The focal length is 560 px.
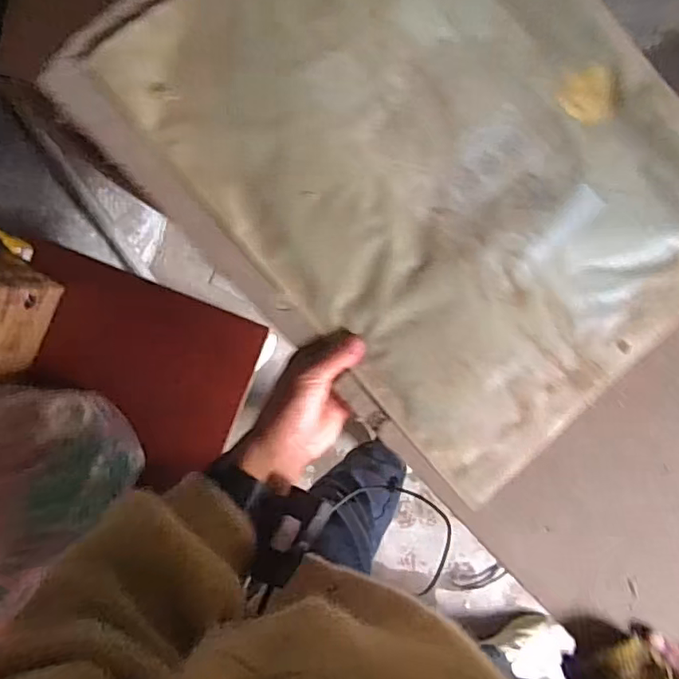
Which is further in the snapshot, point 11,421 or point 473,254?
point 11,421

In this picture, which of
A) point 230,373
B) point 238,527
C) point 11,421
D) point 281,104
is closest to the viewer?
point 238,527

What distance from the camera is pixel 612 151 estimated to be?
18.62 inches

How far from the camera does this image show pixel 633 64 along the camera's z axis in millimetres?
472

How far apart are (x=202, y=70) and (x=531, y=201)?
0.305 m

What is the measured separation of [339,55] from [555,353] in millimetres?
318

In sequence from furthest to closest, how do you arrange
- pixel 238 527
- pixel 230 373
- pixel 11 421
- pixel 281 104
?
pixel 230 373 > pixel 11 421 > pixel 281 104 > pixel 238 527

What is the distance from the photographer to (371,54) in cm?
46.7

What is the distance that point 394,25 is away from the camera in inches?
18.47

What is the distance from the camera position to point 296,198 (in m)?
0.468

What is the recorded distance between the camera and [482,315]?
18.37 inches

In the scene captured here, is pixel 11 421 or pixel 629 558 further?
pixel 11 421

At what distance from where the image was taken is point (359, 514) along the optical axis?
2.692 feet

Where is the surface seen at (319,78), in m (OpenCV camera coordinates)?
(-0.015, -0.223, 0.464)

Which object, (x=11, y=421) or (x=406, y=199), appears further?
(x=11, y=421)

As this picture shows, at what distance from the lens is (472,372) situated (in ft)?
1.543

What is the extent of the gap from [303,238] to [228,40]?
180 mm

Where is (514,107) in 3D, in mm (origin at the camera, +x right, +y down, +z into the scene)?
(158, -209, 477)

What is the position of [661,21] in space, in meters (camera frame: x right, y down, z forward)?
(0.394, -0.389, 0.629)

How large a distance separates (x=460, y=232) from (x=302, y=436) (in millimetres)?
219

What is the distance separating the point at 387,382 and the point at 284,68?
0.280 metres

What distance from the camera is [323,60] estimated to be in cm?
46.4

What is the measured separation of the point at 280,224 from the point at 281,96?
0.355ft
